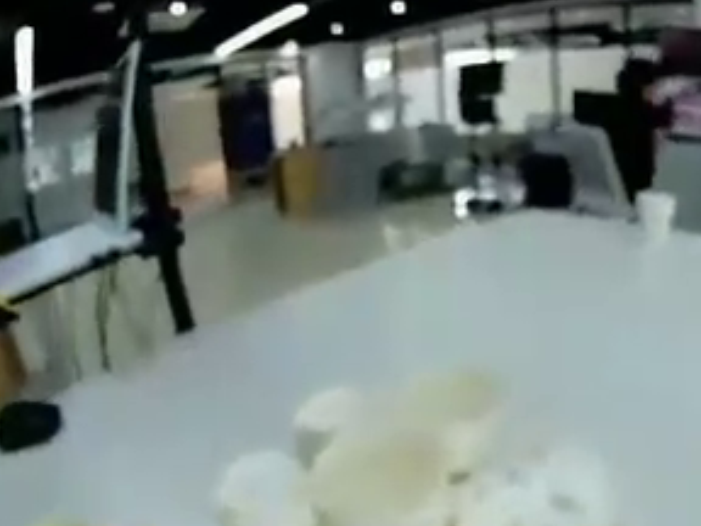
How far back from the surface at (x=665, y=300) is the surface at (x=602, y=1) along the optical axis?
4.18 metres
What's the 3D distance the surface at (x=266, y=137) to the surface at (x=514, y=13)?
3.26 metres
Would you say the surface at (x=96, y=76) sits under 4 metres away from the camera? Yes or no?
no
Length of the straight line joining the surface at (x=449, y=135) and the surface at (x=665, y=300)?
5.41 metres
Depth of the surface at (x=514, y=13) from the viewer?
5.19 metres
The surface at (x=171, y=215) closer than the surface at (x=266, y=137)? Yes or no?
yes
